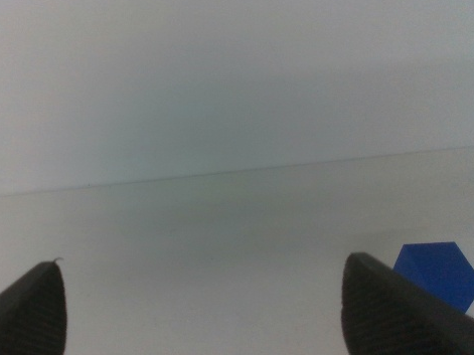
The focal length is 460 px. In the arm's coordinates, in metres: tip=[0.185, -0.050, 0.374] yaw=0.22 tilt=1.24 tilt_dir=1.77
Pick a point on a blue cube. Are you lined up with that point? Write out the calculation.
Blue cube: at (437, 275)
Where the gripper would land, going straight down: below the image
Error right in the image ≈ 0.230 m
Error up in the image ≈ 0.187 m
Image right, in the arm's axes = (cos(yaw), sin(yaw)) = (cos(0.22), sin(0.22)) = (0.976, 0.218)
Image up, in the arm's axes = (-sin(yaw), cos(yaw)) = (-0.218, 0.976)
Move = error right × image right + error up × image up = 0.230 × (0.976, 0.218) + 0.187 × (-0.218, 0.976) = (0.184, 0.233) m
Target = tip + move = (0.185, -0.050) + (0.184, 0.233) = (0.369, 0.183) m
Length of the move = √(0.184² + 0.233²) = 0.297 m
Lined up (within 0.02 m)? 0.297 ≥ 0.02, so no
